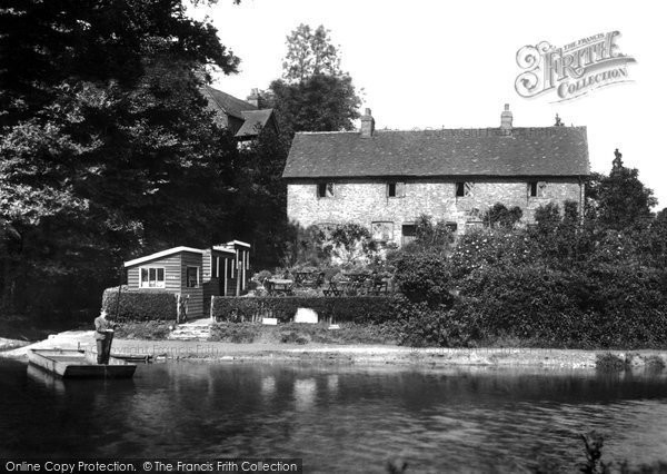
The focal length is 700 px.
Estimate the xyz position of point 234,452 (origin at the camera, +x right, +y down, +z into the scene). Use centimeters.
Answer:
(-182, 393, 1275)

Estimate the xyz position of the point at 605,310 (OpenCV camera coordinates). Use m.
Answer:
(10.16, 2.76, 26.12)

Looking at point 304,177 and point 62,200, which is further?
point 304,177

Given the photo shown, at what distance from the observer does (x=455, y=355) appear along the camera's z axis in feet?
81.3

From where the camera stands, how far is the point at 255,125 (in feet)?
179

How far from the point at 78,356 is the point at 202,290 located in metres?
10.3

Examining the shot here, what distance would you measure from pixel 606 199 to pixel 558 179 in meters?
14.9

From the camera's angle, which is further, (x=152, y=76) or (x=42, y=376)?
(x=152, y=76)

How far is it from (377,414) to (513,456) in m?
4.14

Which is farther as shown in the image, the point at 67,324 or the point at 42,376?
the point at 67,324

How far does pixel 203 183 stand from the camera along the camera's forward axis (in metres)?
41.8

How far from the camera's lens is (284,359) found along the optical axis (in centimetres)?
2478

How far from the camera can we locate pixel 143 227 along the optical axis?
37.3m

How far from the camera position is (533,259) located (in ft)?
96.6

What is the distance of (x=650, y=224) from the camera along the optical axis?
32.8 meters

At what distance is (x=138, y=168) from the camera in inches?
1415

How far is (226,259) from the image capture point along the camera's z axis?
36.3 m

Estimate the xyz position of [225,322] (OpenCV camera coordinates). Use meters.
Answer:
(-4.50, 3.53, 29.00)

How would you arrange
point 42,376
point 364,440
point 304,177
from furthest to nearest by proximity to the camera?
1. point 304,177
2. point 42,376
3. point 364,440

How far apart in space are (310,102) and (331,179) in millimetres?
15832

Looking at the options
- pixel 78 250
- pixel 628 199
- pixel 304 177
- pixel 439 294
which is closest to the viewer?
pixel 439 294

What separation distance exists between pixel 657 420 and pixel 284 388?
9417mm

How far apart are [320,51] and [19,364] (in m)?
45.4
